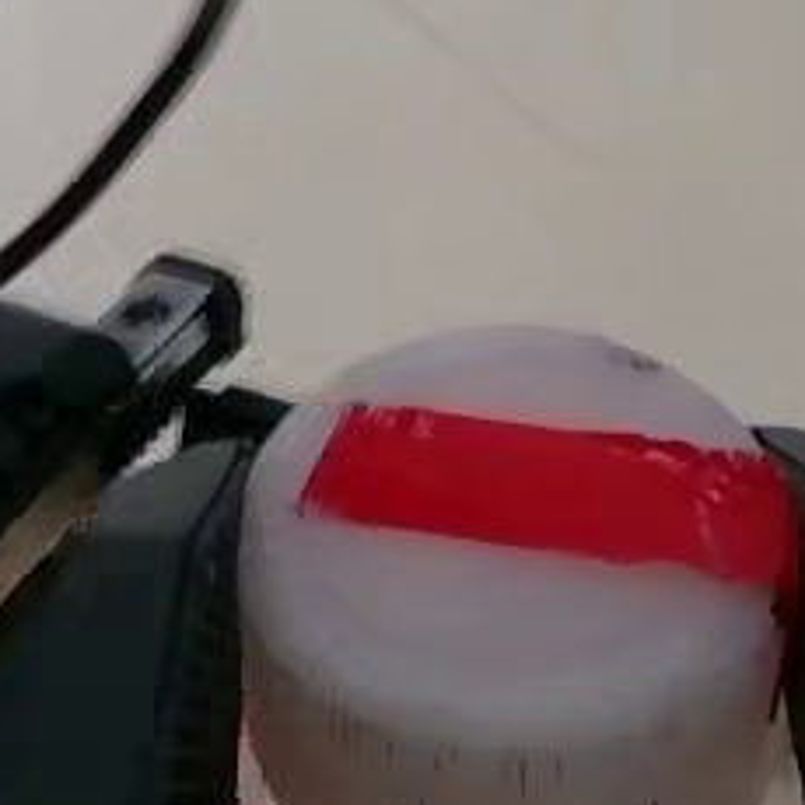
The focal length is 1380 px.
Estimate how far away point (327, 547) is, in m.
0.088
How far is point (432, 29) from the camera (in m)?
0.549
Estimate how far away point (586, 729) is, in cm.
7.9
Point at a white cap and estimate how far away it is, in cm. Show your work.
Position in the image: (512, 736)
Endpoints: (245, 646), (772, 613)
Apparent size = sqrt((772 - 245)**2 + (646 - 613)**2) = 528 px
True size ~ 3.2 cm
Distance = focal length * true size / apparent size = 1380 * 3.2 / 528 = 8.4 cm
